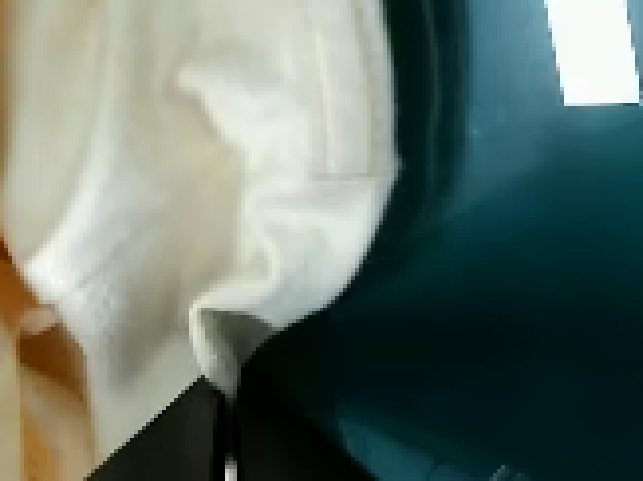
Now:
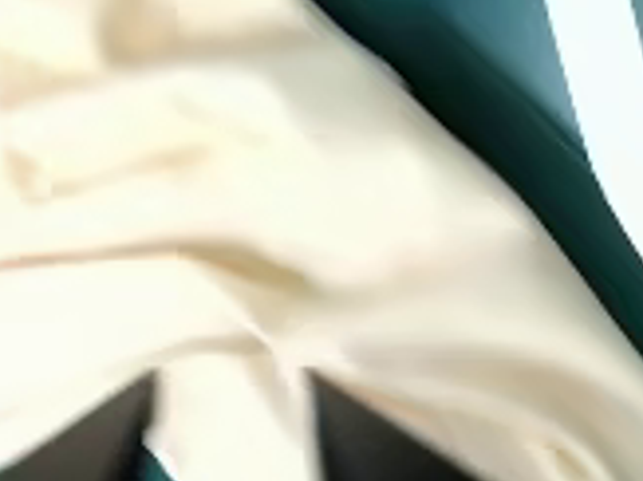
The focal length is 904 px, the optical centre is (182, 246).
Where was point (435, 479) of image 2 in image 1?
on the gripper
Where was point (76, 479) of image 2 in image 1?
on the gripper
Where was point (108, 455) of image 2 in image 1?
on the gripper
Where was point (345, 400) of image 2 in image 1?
on the gripper
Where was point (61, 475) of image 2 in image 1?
on the gripper
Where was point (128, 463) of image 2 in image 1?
on the gripper
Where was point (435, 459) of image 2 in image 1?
on the gripper
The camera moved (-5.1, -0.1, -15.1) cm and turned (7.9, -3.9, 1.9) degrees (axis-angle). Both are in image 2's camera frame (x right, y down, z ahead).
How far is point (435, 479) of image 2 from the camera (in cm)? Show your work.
Same point in image 1: it moves with the camera, so can't triangulate
Depth by eye ≈ 11.6 cm
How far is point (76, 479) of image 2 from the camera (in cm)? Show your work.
Same point in image 1: it moves with the camera, so can't triangulate
Depth by eye ≈ 11.9 cm
